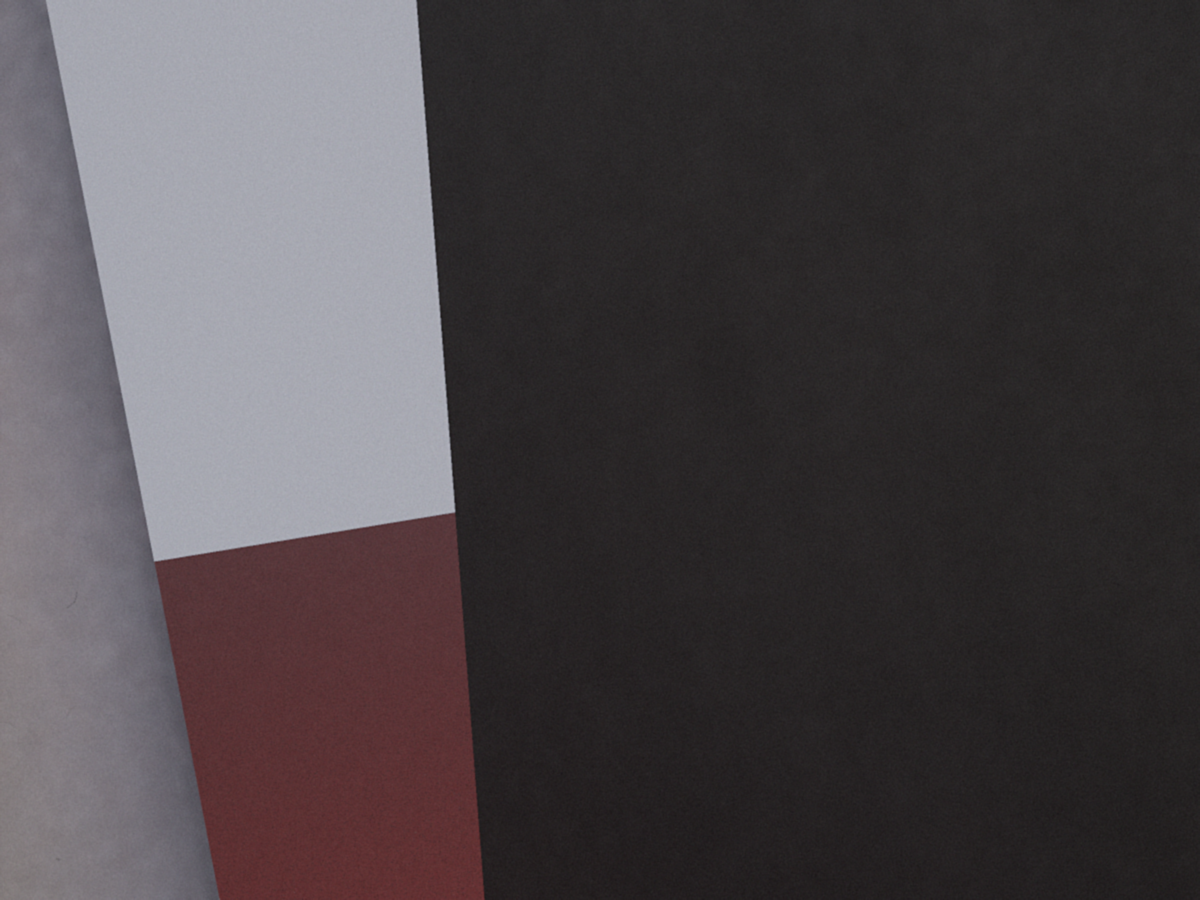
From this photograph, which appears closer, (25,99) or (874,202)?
(25,99)

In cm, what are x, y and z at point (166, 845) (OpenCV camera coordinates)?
(-8.7, 7.9, 40.9)

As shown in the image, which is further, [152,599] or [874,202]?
[874,202]

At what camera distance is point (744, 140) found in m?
0.719

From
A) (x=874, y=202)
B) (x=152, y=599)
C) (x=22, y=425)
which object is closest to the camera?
(x=22, y=425)

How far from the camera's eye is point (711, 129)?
29.06 inches

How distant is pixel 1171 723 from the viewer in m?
0.562

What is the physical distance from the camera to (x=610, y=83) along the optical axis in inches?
31.57

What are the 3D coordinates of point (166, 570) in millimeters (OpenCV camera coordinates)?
(-1084, 301, 5091)

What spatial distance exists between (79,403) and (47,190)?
0.138 feet

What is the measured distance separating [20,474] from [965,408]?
32.5cm

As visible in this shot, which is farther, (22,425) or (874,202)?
(874,202)

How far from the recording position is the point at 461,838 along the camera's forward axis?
3.162 metres

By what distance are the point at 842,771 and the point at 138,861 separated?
0.363 metres

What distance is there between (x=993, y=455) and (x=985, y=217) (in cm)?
7.2

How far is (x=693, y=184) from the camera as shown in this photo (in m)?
0.755

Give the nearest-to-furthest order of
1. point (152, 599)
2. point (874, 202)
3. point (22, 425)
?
point (22, 425) < point (152, 599) < point (874, 202)

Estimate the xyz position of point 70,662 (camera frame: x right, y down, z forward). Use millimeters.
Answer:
(-103, 41, 395)

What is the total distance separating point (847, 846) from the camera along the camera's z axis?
72.2cm

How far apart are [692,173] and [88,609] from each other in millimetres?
404

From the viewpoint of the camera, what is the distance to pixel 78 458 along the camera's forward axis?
0.398 meters

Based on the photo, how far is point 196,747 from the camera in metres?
3.687
